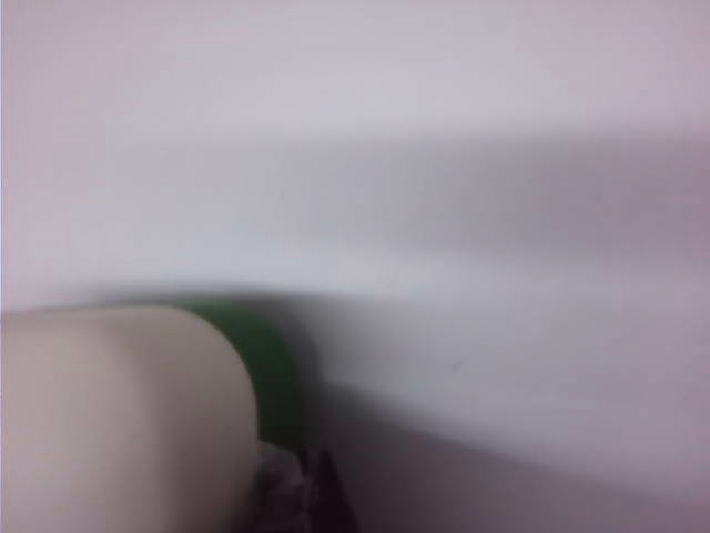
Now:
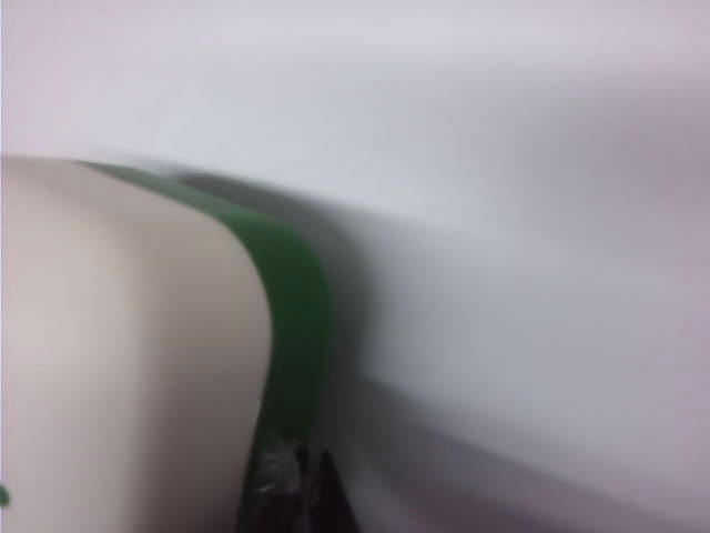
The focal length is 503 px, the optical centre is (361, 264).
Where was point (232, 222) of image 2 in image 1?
moved
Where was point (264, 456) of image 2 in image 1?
moved
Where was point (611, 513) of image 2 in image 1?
out of view
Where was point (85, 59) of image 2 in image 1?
out of view
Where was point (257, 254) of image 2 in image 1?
moved
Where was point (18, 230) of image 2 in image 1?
out of view
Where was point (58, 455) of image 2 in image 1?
out of view
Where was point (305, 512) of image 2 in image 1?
on the gripper
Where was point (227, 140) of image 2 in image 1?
out of view
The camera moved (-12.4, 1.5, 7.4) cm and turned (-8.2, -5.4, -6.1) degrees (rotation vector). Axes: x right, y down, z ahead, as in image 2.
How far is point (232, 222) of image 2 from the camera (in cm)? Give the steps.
Match in image 1: it moved, so can't triangulate
Estimated depth: about 9.2 cm
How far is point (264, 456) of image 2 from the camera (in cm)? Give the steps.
Match in image 1: it moved, so can't triangulate
Estimated depth: about 9.3 cm
